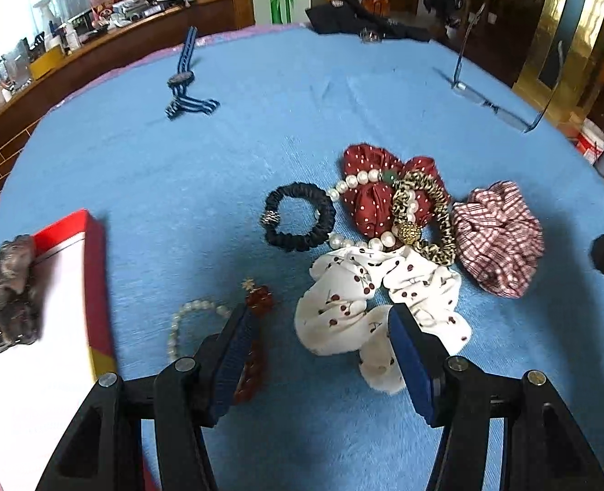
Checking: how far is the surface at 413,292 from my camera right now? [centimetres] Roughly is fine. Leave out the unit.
14
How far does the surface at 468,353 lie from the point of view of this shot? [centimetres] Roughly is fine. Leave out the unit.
14
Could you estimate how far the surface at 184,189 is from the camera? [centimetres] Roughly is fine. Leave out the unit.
22
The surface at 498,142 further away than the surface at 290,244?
Yes.
